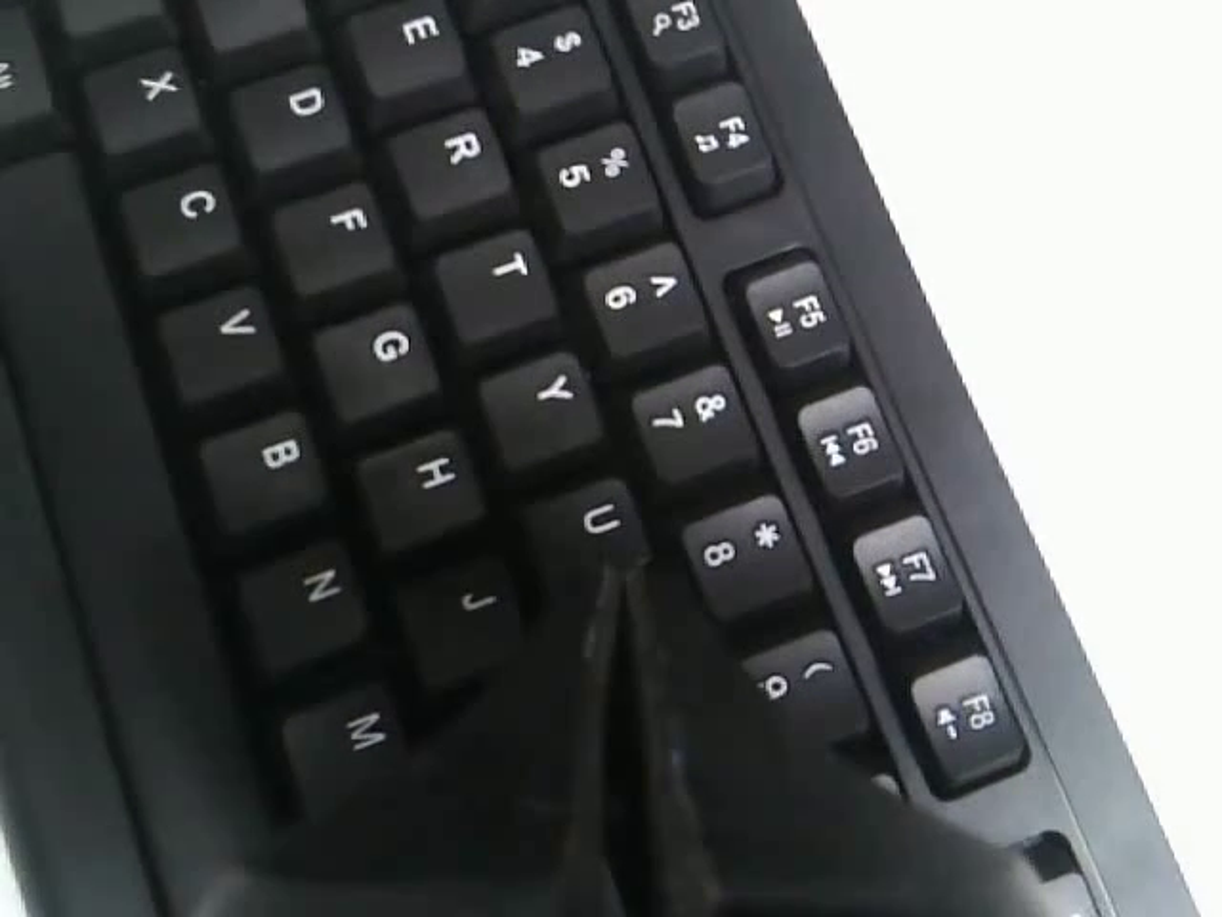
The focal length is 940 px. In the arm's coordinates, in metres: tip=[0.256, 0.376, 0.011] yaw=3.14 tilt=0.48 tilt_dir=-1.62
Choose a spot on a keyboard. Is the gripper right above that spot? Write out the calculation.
Keyboard: pixel (382, 346)
Spot straight below the gripper: (619, 680)
Offset right in the picture ≈ -0.033 m
Offset up in the picture ≈ 0.044 m
Picture right, in the arm's axes = (cos(yaw), sin(yaw)) = (cos(3.14), sin(3.14)) = (-1.000, 0.002)
Picture up, in the arm's axes = (-sin(yaw), cos(yaw)) = (-0.002, -1.000)
Move = offset right × picture right + offset up × picture up = -0.033 × (-1.000, 0.002) + 0.044 × (-0.002, -1.000) = (0.033, -0.044) m
Goal = tip + move = (0.256, 0.376) + (0.033, -0.044) = (0.289, 0.332) m
Length of the move = √(0.033² + (-0.044)²) = 0.055 m
Lined up (within 0.02 m)? 0.055 ≥ 0.02, so no
